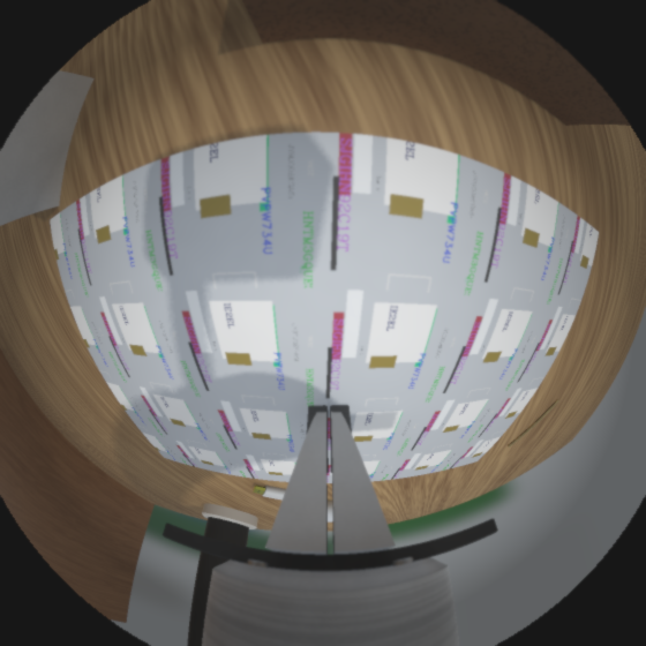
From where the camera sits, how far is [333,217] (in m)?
0.06

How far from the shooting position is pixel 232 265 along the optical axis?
0.07 meters

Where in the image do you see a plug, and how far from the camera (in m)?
(270, 491), 0.153 m

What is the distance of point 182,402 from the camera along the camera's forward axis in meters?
0.10

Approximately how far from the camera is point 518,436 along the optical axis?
139mm

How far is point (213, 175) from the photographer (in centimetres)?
5.2

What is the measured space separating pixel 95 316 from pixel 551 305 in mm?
233

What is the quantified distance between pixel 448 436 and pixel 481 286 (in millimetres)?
104

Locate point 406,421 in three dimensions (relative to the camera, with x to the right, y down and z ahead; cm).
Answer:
(4.4, 5.2, 10.8)

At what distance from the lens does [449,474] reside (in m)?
0.16

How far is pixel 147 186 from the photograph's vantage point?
51 millimetres

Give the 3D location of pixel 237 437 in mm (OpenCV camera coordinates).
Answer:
(-51, 68, 117)

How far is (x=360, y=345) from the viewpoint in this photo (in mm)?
82

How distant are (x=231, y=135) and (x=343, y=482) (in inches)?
4.32
